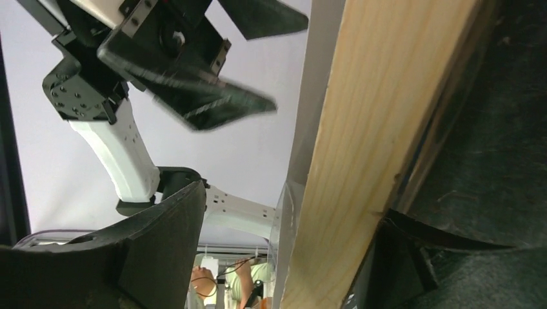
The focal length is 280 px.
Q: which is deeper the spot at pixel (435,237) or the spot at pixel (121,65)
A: The spot at pixel (121,65) is farther.
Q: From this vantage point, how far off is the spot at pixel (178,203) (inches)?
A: 4.2 inches from the camera.
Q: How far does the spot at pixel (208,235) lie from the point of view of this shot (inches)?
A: 37.1 inches.
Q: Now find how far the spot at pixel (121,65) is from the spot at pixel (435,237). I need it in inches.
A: Best guess: 7.9 inches.
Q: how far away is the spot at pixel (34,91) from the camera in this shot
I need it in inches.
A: Somewhere near 29.9 inches.
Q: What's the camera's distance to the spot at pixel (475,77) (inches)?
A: About 11.7 inches from the camera.
